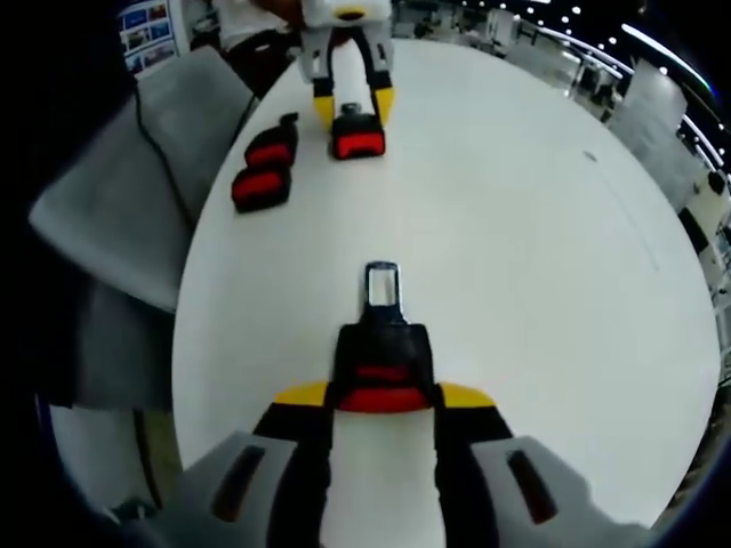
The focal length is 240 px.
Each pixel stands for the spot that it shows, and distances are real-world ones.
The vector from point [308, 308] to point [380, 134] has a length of 7 in.
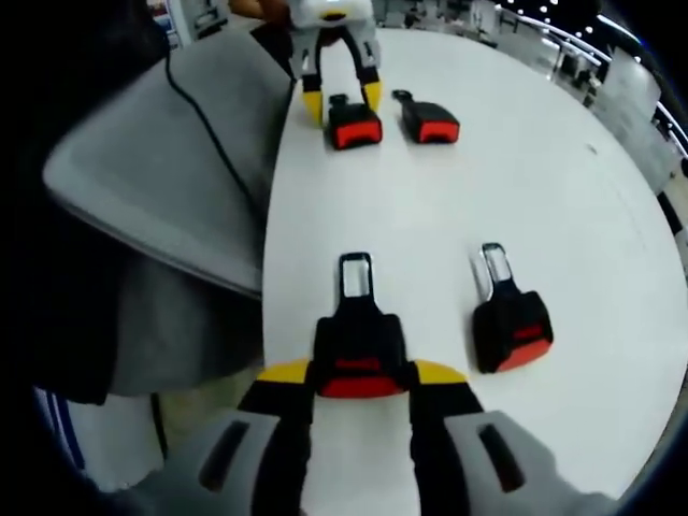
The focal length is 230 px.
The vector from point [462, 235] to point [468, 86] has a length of 15 in.
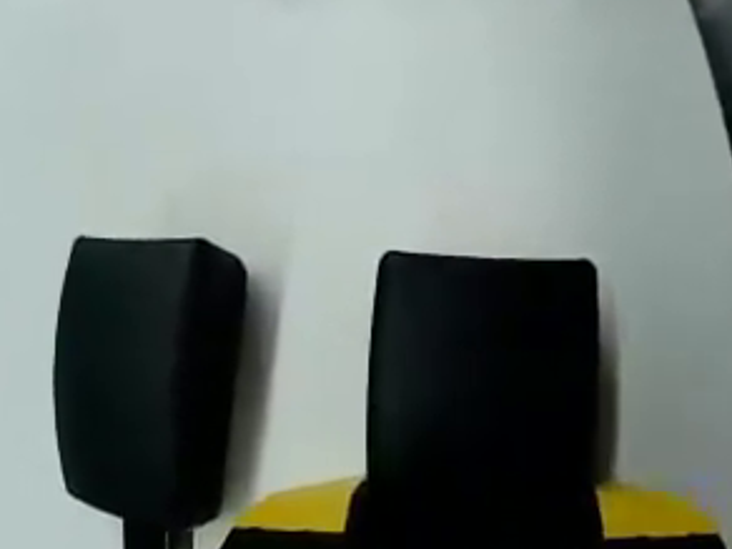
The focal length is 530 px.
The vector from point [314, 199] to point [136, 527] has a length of 4 in.
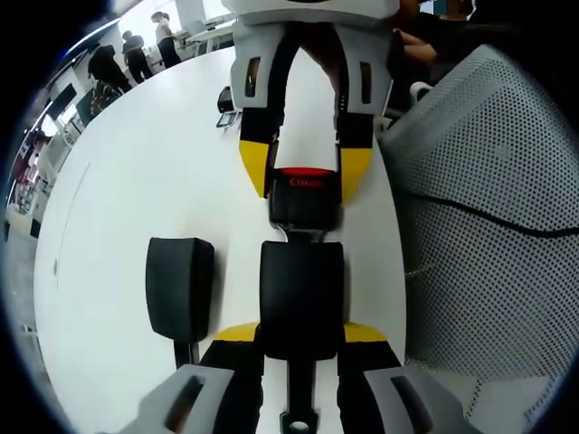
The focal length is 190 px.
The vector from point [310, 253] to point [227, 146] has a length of 6 in.
